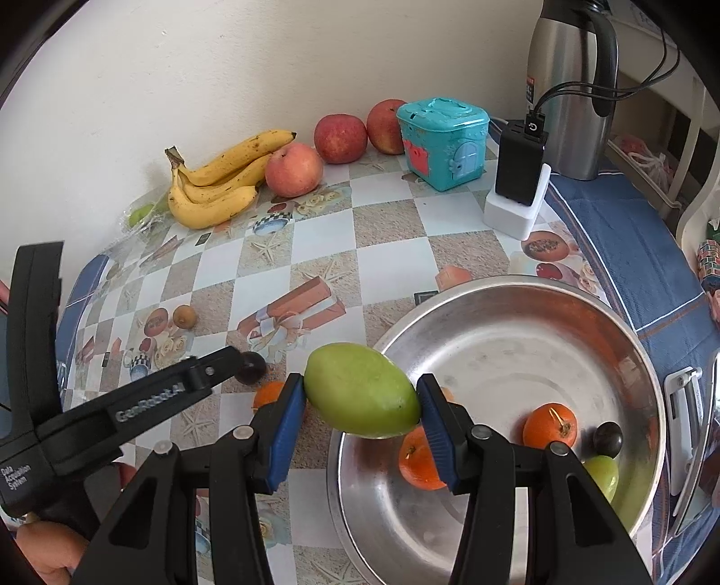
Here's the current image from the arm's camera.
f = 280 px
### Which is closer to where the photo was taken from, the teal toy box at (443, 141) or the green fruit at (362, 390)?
the green fruit

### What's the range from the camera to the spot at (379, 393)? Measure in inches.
3.9 in

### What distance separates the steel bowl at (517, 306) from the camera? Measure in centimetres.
17.2 cm

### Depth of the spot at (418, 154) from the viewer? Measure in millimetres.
252 mm

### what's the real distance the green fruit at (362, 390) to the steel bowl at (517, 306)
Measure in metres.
0.136 m

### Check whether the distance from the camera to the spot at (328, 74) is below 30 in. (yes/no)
yes

